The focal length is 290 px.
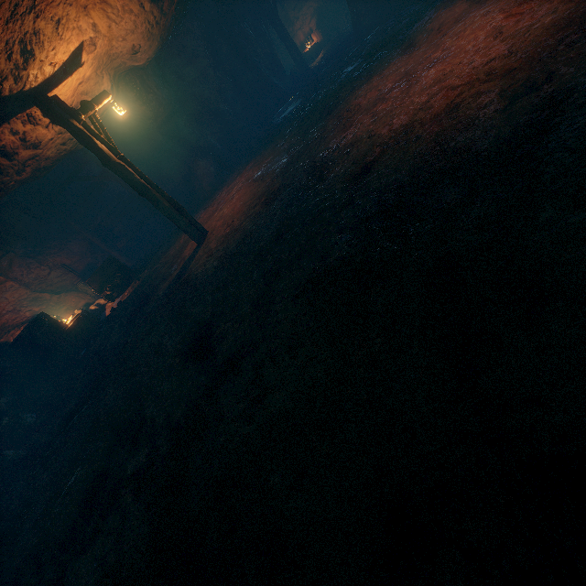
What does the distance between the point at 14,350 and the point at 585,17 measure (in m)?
17.5

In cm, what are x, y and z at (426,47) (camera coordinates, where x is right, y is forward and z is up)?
(305, 671, 563)

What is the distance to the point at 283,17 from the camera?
19.8 metres

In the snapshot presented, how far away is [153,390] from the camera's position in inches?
195

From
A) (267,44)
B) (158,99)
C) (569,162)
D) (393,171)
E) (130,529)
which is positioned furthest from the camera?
(267,44)

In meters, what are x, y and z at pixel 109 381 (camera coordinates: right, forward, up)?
(-3.94, 6.29, -1.90)

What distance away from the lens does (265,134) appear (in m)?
13.5

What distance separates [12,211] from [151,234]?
17.3ft

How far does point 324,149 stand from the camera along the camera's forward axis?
6672 mm

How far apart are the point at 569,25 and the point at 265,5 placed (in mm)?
17450

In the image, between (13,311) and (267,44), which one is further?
(267,44)

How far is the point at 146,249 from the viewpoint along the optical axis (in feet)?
45.9

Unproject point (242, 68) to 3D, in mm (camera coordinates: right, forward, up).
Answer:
(-2480, 14297, 10968)

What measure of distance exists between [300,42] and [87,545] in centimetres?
2720

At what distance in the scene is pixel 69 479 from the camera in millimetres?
5027

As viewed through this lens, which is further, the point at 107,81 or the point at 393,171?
the point at 107,81

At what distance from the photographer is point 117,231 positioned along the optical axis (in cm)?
1391

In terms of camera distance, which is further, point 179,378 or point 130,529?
point 179,378

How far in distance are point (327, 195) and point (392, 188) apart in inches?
57.3

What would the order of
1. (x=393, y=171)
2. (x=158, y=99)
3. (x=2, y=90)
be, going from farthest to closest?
(x=158, y=99)
(x=2, y=90)
(x=393, y=171)

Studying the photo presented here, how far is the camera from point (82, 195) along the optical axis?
12.8 meters

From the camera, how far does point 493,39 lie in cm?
473

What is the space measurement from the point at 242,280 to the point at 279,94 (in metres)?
14.2
